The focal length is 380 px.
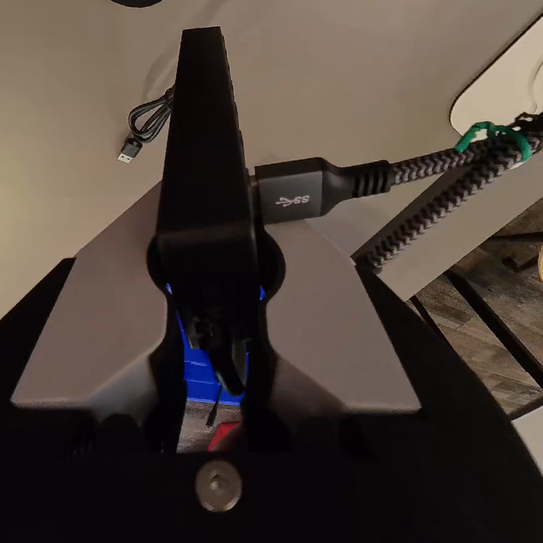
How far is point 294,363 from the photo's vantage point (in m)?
0.07

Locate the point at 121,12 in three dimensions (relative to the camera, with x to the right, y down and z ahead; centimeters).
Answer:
(-11.7, -20.3, 25.9)

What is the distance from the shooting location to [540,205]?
1.92 meters

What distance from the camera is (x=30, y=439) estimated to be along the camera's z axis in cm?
5.7

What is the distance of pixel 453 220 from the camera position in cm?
57.9

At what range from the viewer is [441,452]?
0.216ft

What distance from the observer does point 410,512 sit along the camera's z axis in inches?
2.16

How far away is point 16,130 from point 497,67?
474 millimetres

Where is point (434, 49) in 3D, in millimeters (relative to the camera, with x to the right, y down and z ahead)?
(154, -217, 371)

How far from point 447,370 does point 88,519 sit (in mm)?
62

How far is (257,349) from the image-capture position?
0.08 metres

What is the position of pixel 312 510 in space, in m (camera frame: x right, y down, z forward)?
(0.004, 0.029, 0.053)

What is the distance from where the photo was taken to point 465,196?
115mm

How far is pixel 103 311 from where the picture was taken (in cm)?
7.7
